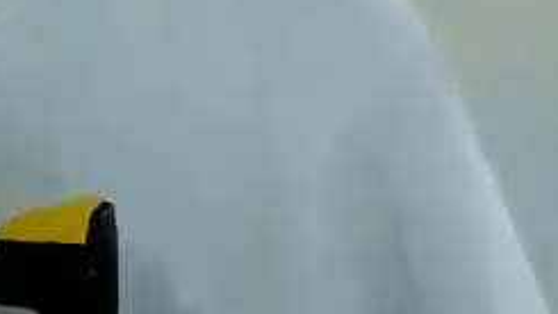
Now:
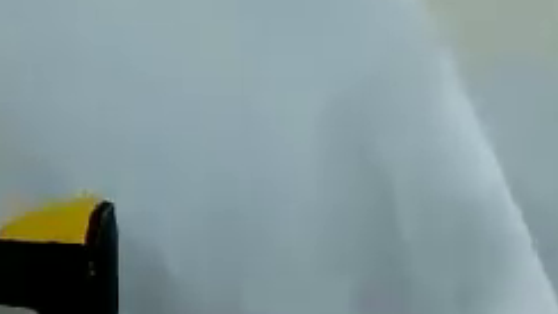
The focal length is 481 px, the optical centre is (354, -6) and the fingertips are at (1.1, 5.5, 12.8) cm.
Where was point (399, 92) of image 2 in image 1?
[405, 121]
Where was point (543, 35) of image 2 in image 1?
[541, 71]
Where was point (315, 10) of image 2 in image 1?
[326, 41]
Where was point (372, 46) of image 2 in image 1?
[380, 77]
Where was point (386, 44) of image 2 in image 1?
[393, 76]
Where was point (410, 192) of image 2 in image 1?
[411, 213]
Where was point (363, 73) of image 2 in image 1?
[371, 103]
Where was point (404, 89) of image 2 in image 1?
[409, 119]
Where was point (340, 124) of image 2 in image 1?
[348, 149]
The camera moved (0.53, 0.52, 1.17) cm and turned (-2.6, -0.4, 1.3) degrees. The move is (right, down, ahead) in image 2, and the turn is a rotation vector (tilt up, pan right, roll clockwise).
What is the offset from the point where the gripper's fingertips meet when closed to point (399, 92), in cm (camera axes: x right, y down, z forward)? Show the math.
In image 1: (405, 121)
Lens distortion: too large to triangulate
Depth ≈ 15.6 cm
Right of the camera = (x - centre x) · depth / focal length = (399 - 354) · 15.6 / 481 = 1.5 cm
Down from the camera = (y - centre y) · depth / focal length = (92 - (-6)) · 15.6 / 481 = 3.2 cm
From the fingertips = (right, down, depth) - fingertips = (1.5, 3.2, 15.6) - (1.1, 5.5, 12.8) = (0.4, -2.3, 2.8) cm
Would the fingertips close on that exact spot? no
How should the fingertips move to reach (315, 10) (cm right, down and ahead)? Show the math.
In image 1: (326, 41)
Lens distortion: small
With the camera's turn undone = (326, 41) rotated by (2.6, 0.4, -1.3) degrees = (330, 20)
Disparity in x = 330 - 315 = 15 px
Pixels from centre = 330 - 354 = -24 px
Depth = (focal length · move right - pixels from centre · move ahead) / disparity = (481 · 0.53 - (-24) · 1.17) / 15 = (254.93 - (-28.08)) / 15 = 283.01 / 15 = 18.9 cm
Right of the camera = (x - centre x) · depth / focal length = (315 - 354) · 18.9 / 481 = -1.5 cm
Down from the camera = (y - centre y) · depth / focal length = (10 - (-6)) · 18.9 / 481 = 0.6 cm
From the fingertips = (right, down, depth) - fingertips = (-1.5, 0.6, 18.9) - (1.1, 5.5, 12.8) = (-2.6, -4.9, 6.1) cm
Would the fingertips close on that exact spot? no
